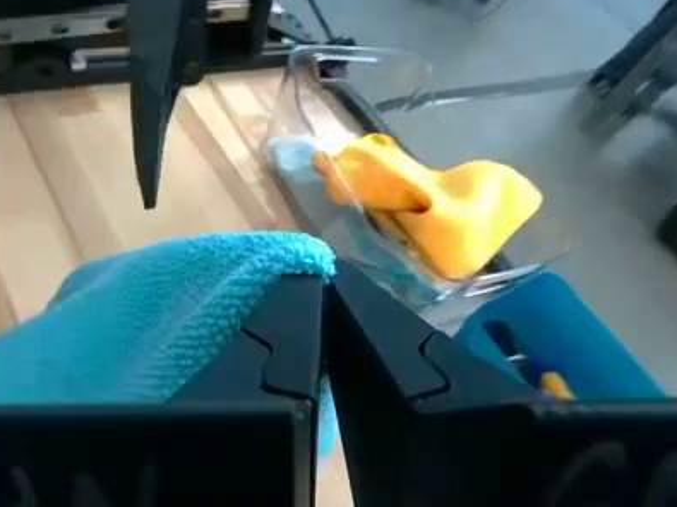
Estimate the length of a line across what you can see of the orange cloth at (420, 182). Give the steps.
Physical size: about 14.7 cm
Edges: (358, 138), (505, 242)
Size in the image = sqrt((505 - 358)^2 + (242 - 138)^2) = 180 px
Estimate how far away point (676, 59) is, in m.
2.532
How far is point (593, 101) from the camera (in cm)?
314.7
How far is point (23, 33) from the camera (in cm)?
20.6
